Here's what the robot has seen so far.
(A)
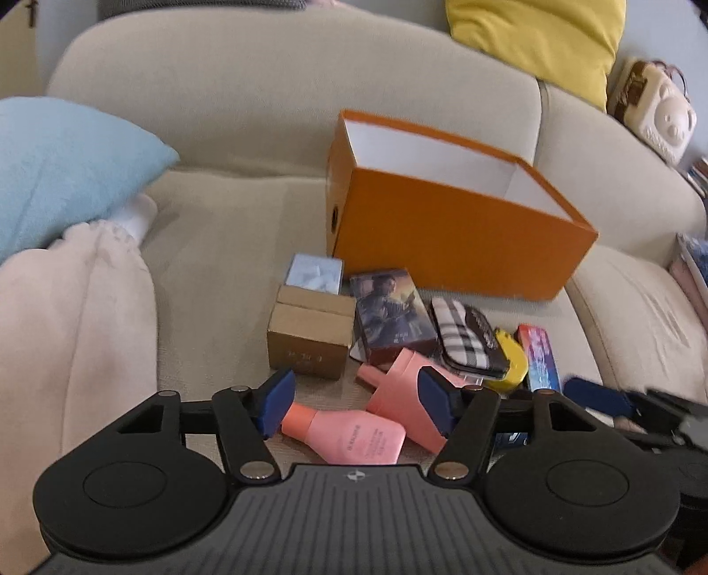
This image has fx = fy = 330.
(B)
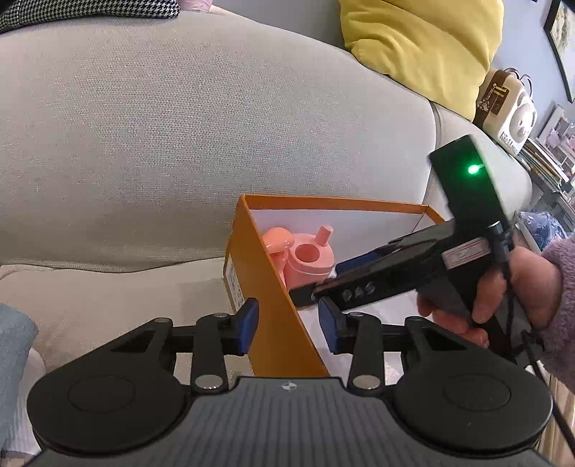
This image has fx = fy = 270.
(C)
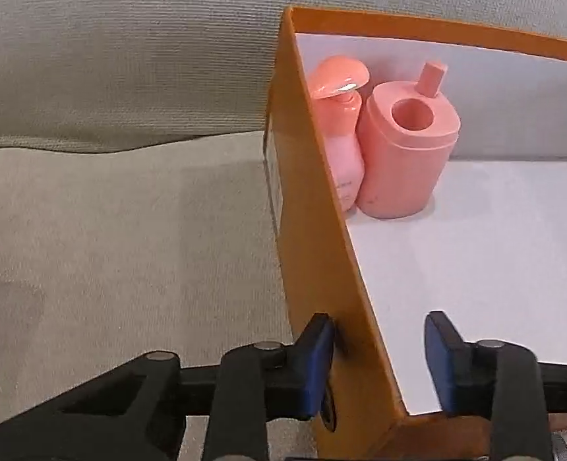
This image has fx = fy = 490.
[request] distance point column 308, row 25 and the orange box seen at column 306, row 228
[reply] 11.5cm
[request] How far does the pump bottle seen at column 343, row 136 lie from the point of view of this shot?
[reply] 25.8cm
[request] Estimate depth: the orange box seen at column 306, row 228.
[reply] 19.4cm
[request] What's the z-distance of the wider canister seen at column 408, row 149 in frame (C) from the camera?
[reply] 25.5cm
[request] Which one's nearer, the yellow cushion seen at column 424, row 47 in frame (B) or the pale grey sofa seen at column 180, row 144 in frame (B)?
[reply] the pale grey sofa
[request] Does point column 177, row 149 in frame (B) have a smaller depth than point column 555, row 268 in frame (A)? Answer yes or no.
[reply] yes
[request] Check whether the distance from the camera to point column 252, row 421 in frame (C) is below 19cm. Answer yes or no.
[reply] yes
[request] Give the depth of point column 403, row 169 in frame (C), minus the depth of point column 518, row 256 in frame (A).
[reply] -4.7cm
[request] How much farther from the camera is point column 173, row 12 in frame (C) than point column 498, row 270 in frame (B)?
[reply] 16.9cm
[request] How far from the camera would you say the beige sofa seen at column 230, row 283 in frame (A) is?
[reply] 31.1cm
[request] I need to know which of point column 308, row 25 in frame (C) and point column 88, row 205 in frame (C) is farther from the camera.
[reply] point column 88, row 205 in frame (C)
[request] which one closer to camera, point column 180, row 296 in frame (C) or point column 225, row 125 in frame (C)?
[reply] point column 180, row 296 in frame (C)
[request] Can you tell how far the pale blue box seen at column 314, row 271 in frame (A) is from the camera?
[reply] 27.4cm
